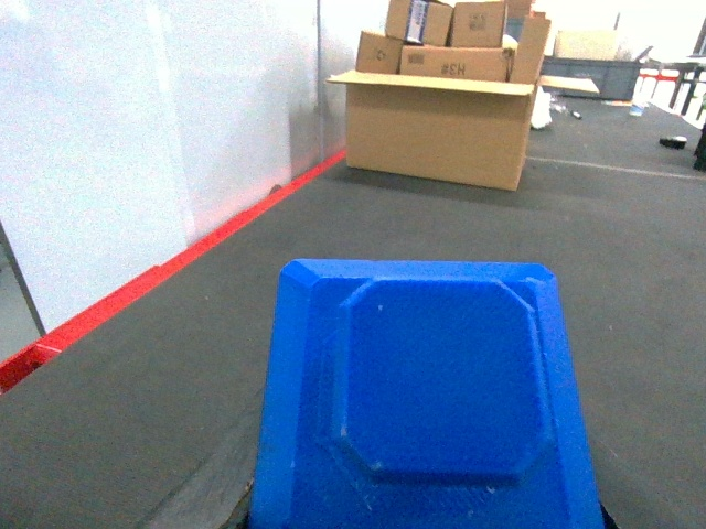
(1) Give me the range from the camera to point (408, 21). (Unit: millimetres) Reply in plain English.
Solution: Roughly 1076 millimeters from the viewpoint.
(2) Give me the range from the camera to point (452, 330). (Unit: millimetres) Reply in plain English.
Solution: Roughly 67 millimeters from the viewpoint.
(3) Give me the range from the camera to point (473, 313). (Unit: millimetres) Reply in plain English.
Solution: Roughly 68 millimeters from the viewpoint.
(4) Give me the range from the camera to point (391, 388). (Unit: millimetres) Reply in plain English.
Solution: Roughly 63 millimeters from the viewpoint.
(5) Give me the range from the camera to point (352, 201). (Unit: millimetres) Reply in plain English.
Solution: Roughly 1029 millimeters from the viewpoint.
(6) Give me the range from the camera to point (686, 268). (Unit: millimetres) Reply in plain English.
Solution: Roughly 786 millimeters from the viewpoint.
